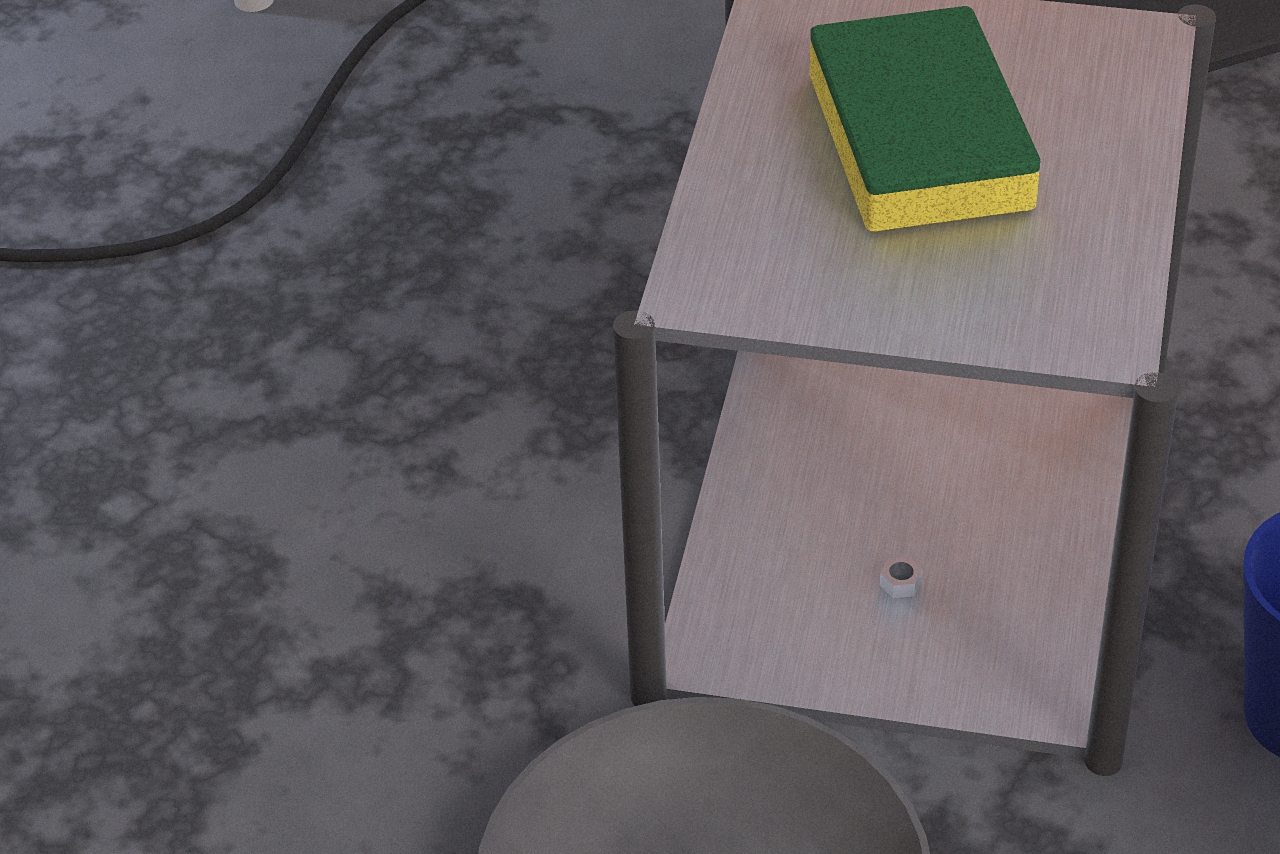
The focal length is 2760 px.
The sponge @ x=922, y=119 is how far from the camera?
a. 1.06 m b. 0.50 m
a.
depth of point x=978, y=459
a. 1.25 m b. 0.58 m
a.
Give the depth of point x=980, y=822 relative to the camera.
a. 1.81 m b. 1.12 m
b.
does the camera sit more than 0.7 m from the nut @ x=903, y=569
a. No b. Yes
b.
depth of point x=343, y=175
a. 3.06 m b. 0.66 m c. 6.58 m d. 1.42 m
d.
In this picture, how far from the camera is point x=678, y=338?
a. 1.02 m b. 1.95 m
a.
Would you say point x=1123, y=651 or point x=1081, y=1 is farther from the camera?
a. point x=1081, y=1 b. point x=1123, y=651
a.
